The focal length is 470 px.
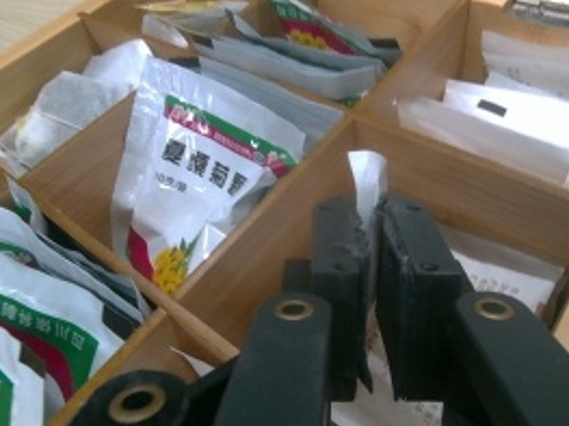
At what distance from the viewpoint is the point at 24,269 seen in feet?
0.379

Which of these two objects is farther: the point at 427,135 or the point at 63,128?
the point at 63,128

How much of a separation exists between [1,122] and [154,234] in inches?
3.56

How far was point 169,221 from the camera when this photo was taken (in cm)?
15.3

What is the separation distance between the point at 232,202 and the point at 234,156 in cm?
2.2

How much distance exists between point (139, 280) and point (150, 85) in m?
0.073

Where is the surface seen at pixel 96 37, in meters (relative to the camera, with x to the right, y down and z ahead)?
(-0.080, -0.075, 0.205)

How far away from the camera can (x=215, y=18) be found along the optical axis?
19.8cm

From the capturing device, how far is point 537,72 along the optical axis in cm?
15.2

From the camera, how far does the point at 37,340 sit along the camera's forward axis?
11.8 centimetres

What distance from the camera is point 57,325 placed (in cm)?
11.6

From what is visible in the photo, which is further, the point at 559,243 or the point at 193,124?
the point at 193,124

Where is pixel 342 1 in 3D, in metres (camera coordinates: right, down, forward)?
(0.024, -0.088, 0.191)

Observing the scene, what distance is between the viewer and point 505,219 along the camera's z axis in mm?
118

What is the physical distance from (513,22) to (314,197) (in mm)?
92

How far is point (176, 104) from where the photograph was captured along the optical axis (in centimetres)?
15.1

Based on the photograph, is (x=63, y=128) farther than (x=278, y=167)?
Yes
